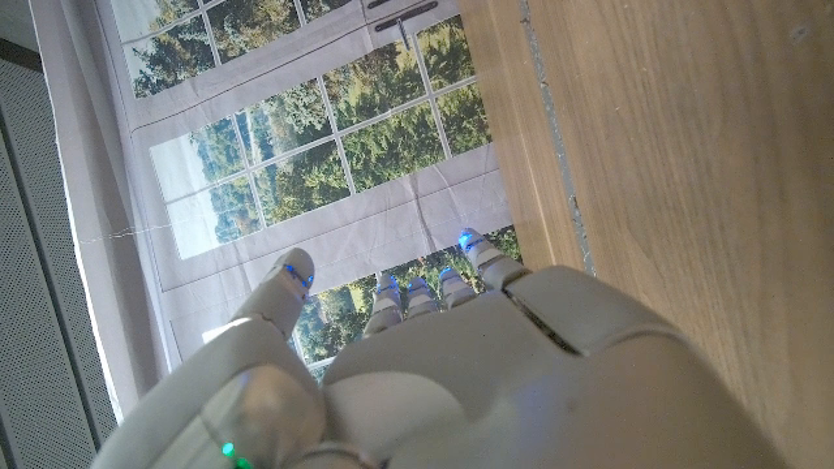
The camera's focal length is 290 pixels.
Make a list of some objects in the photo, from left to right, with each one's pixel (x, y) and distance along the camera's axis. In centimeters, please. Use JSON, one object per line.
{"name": "window print fabric backdrop", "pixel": [166, 43], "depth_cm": 61.5}
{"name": "window print fabric backdrop", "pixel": [394, 111], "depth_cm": 56.2}

